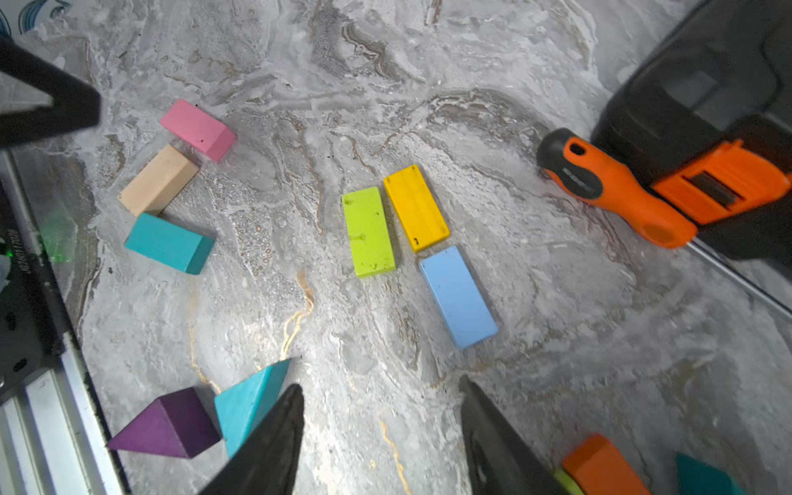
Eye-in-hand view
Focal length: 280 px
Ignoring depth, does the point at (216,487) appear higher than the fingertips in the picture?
no
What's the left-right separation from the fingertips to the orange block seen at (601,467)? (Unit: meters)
0.124 right
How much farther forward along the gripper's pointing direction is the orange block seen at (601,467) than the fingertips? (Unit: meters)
0.026
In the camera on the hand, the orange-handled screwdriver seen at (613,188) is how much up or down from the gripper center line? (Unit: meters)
0.034 up
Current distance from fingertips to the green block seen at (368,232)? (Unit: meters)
0.124
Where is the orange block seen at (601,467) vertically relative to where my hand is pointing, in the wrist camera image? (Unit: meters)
0.090 down
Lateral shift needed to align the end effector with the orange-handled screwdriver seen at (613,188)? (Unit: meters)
0.154 right
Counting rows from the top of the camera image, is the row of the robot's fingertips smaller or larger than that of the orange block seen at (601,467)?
smaller
